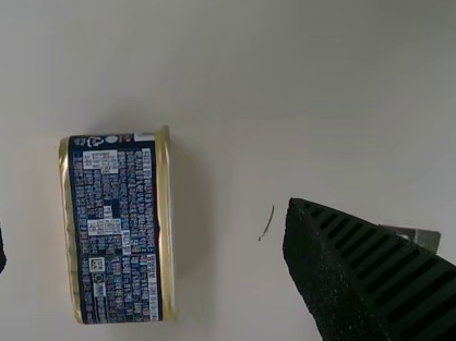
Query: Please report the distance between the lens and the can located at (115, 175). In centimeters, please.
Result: 19.1 cm.
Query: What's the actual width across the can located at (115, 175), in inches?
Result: 1.9 in.
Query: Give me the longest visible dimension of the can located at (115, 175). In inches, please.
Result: 3.5 in.
